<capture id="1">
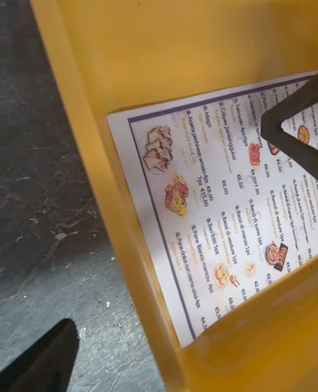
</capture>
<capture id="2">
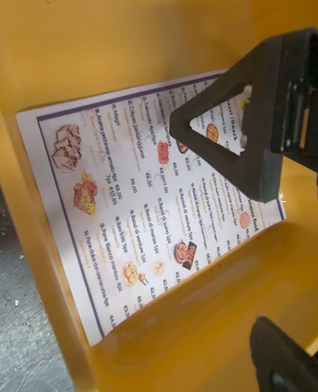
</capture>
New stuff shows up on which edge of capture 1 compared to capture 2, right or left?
left
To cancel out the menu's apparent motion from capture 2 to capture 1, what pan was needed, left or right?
right
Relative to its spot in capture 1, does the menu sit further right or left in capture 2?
left
